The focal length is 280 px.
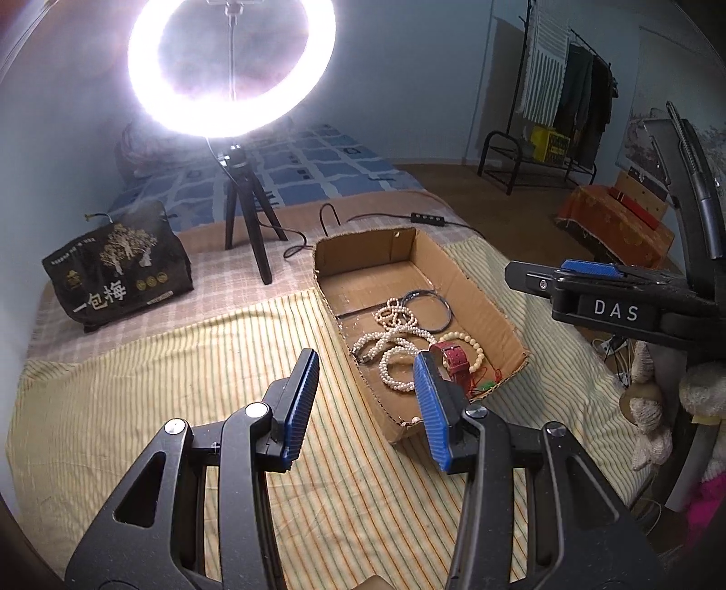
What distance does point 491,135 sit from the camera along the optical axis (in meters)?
1.589

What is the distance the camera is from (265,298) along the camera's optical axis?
377mm

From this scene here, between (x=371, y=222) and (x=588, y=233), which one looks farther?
(x=588, y=233)

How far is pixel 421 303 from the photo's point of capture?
0.381 metres

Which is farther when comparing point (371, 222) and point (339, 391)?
point (371, 222)

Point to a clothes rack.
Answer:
(567,90)

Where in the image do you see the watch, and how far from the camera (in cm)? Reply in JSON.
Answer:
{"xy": [451, 361], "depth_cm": 24.6}

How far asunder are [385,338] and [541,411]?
0.216m

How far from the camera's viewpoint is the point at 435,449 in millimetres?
71

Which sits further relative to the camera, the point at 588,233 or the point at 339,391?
the point at 588,233

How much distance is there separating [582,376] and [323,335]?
374mm

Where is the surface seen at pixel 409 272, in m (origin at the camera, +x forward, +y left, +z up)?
(0.427, -0.070, 0.022)

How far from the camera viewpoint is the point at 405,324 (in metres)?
0.345

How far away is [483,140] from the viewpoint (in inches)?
75.67

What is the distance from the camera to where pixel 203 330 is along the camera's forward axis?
1.052ft

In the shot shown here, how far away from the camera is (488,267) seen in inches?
17.58

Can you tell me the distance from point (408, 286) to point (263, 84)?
13.54 inches

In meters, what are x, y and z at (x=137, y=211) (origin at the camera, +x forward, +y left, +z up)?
(0.267, 0.296, 0.098)

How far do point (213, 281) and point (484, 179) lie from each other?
76.92 inches
